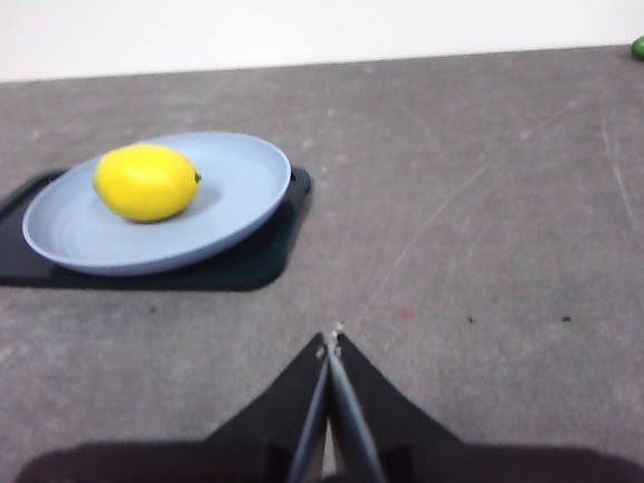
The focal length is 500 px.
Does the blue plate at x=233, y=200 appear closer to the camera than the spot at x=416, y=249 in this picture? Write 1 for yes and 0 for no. 0
